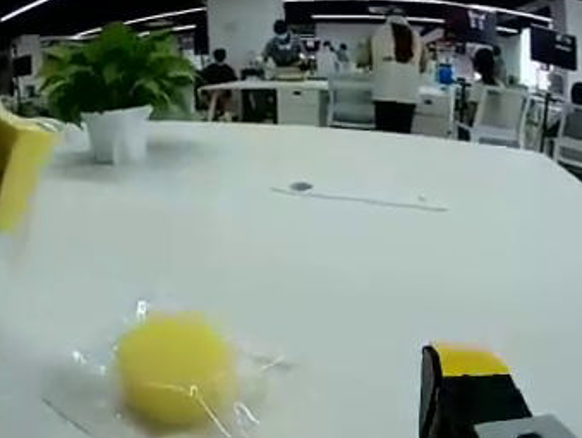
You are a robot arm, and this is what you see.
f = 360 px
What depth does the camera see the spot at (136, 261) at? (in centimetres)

38.4 cm

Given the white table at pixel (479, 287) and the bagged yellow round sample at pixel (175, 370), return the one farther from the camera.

the white table

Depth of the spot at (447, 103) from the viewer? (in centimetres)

292.4 cm

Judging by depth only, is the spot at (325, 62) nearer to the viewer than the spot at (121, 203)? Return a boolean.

false

